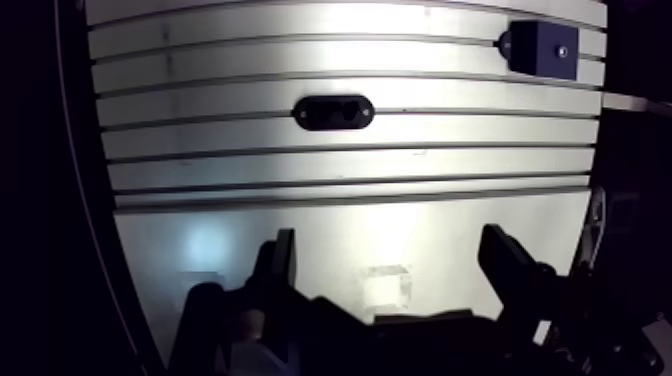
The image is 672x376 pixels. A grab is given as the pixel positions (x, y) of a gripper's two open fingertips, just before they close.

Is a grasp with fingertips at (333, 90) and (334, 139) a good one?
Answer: Yes

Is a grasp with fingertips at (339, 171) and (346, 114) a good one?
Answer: No

